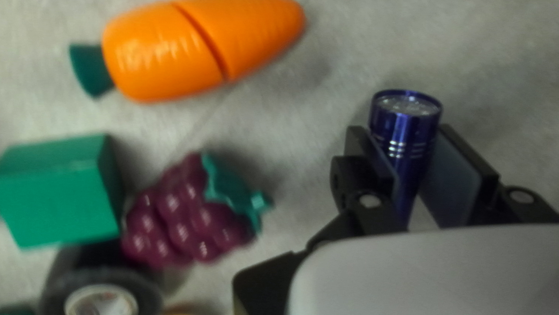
- Okay, pixel (x=438, y=96) versus the blue metal cylindrical flashlight at (x=404, y=128): which one's closer to the camera?
- The blue metal cylindrical flashlight at (x=404, y=128)
- Okay, pixel (x=442, y=258) versus pixel (x=25, y=61): which one's closer to the camera?
- Pixel (x=442, y=258)
- Okay, pixel (x=504, y=232) versus pixel (x=387, y=38): which one's closer to the camera?
- Pixel (x=504, y=232)
- How far off is pixel (x=44, y=151) from whoever took this picture? Round it. Don't use digits.
- Fifteen centimetres
- Pixel (x=66, y=287) is less than 7 centimetres from camera, true?
- No
- Tell me the distance between pixel (x=387, y=38) and pixel (x=66, y=287). Round it. Don't use digits.
- Seventeen centimetres
- How far is pixel (x=504, y=232) to the blue metal cylindrical flashlight at (x=404, y=128)? Round it. Don't use digits.
- Six centimetres
